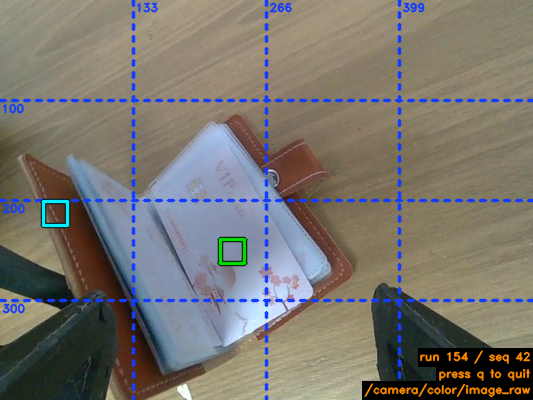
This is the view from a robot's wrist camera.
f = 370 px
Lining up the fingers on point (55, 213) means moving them 6.3 cm to the left and 0.9 cm up.
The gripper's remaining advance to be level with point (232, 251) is 7.2 cm.
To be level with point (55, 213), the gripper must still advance 3.4 cm.
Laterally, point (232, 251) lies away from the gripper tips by 0.5 cm to the left.
